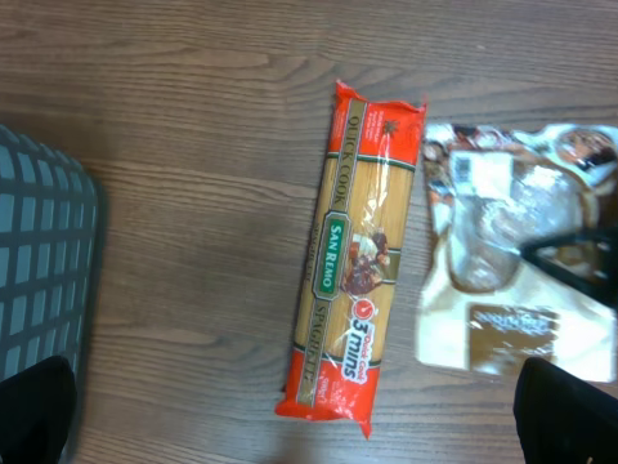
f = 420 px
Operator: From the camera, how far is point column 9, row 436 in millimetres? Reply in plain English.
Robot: Point column 9, row 436 lies at roughly 68 mm from the camera.
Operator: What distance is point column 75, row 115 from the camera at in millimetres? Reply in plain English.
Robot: From the look of it, point column 75, row 115 is 428 mm from the camera.
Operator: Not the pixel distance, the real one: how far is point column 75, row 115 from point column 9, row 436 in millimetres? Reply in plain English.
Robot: The Euclidean distance from point column 75, row 115 to point column 9, row 436 measures 438 mm.
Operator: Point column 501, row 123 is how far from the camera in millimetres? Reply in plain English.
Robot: Measured from the camera, point column 501, row 123 is 401 mm away.
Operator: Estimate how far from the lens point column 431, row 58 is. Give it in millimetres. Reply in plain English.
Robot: The scene depth at point column 431, row 58 is 404 mm.
